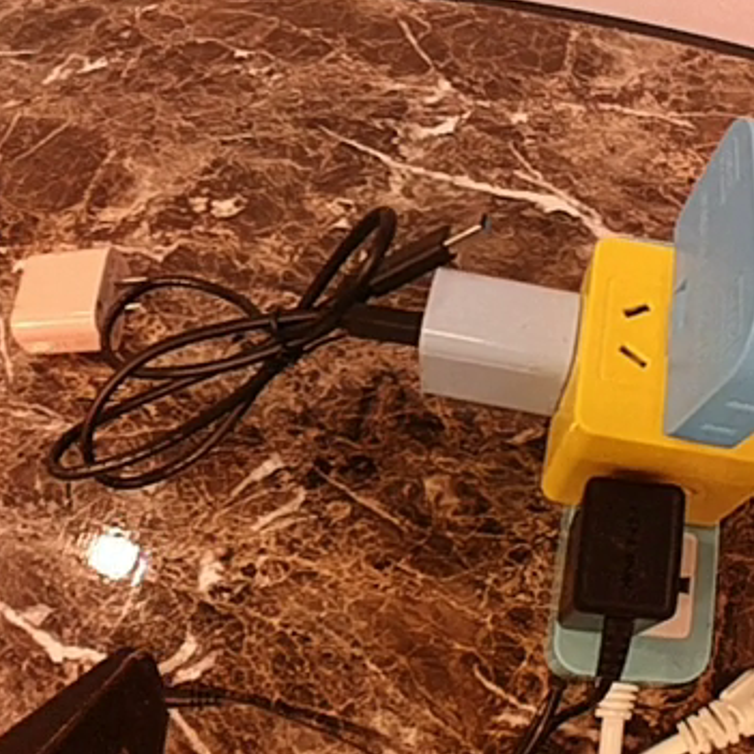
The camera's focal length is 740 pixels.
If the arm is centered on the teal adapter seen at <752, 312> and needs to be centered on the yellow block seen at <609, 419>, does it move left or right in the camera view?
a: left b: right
a
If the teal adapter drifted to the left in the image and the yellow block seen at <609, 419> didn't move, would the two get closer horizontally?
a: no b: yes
b
